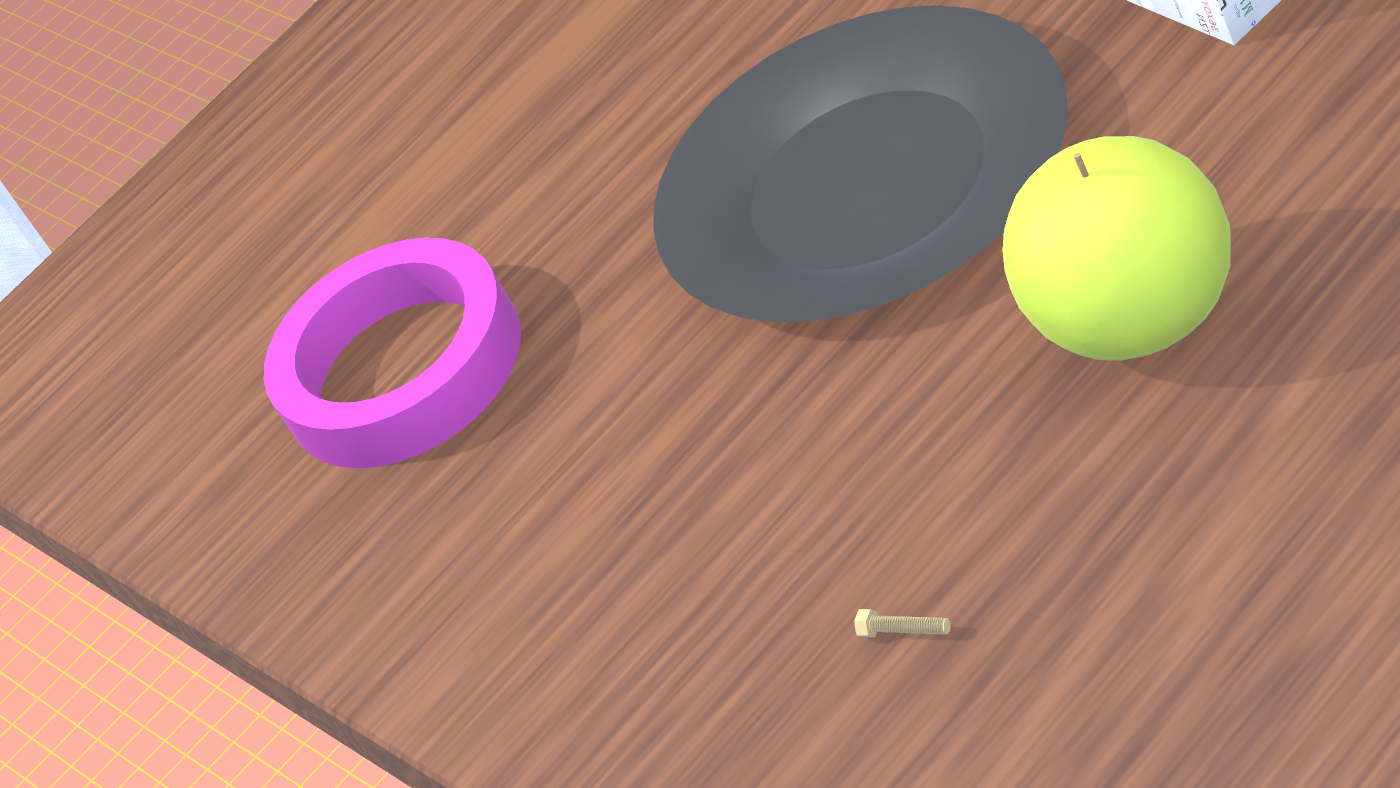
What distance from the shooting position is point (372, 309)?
58.04 inches

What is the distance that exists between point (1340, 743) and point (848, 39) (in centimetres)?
43.6

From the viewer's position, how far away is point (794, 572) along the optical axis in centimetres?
128.9

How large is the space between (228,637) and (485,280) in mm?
178

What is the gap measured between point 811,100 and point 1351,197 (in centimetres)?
24.8

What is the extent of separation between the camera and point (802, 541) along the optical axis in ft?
4.26

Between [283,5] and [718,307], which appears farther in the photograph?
[283,5]

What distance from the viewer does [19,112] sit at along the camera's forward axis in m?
3.28

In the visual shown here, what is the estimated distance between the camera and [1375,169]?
1.31 metres

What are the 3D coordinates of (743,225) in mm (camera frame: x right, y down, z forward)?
(17, -68, 1421)

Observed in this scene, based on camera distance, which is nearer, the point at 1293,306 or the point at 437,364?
the point at 1293,306

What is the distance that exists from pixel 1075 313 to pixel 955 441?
0.251 ft

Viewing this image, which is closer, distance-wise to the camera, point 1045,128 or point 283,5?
point 1045,128

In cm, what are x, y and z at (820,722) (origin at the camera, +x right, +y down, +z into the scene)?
(4.2, 11.4, 123.5)

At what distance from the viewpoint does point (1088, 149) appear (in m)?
1.27

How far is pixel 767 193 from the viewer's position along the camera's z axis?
4.696 ft

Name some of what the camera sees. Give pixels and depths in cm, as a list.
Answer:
- bolt (897, 624): 124.3 cm

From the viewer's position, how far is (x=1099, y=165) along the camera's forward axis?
4.128ft
